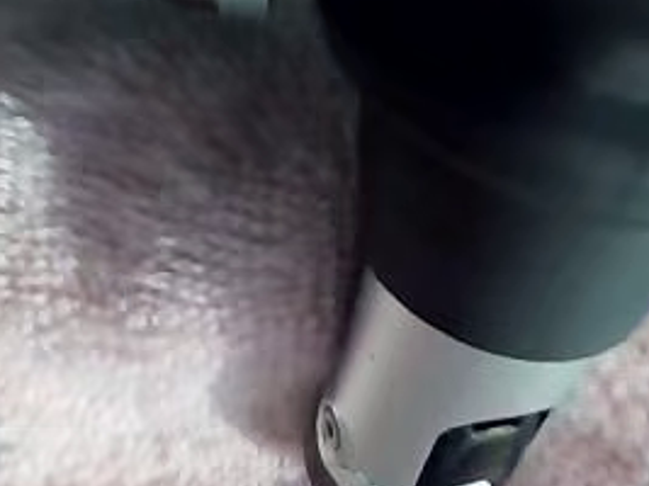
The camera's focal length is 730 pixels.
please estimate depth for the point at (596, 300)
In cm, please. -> 8.5cm
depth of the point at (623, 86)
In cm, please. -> 6.9cm
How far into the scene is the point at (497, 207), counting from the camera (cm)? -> 8.1cm
